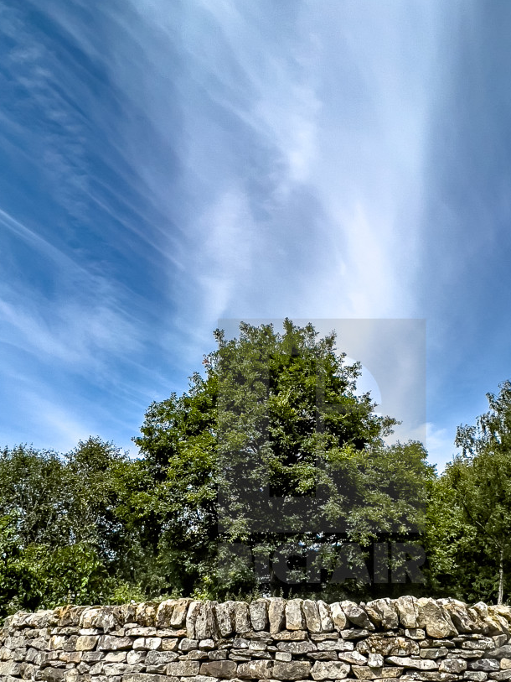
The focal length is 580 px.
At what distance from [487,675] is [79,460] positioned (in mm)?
32413

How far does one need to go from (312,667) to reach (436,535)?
63.6 ft

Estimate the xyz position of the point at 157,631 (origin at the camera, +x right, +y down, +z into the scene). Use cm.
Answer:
(-103, 312, 593)

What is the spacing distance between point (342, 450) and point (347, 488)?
1.38 m

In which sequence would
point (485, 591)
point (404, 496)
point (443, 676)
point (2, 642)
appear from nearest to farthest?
point (443, 676) < point (2, 642) < point (404, 496) < point (485, 591)

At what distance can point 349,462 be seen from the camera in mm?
19451

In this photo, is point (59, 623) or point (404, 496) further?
point (404, 496)

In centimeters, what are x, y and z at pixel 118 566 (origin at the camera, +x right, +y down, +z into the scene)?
(-675, 1152, 2854)

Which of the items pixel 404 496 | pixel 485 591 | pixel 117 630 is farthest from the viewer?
pixel 485 591

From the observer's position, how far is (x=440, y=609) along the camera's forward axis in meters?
5.15

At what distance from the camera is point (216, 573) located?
19.2 m

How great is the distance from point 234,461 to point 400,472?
6173mm

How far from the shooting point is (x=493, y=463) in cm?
2508

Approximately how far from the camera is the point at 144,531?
23.2 meters

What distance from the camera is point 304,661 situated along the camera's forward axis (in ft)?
17.1

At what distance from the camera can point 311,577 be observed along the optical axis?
64.0 ft

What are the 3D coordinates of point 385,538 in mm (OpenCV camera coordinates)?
(4825, 7428, 20144)

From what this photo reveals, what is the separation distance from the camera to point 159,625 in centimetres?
594

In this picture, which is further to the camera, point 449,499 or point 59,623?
point 449,499

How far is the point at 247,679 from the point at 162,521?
55.3 ft

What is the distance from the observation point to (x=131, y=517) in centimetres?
2218

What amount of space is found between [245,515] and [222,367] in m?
6.32
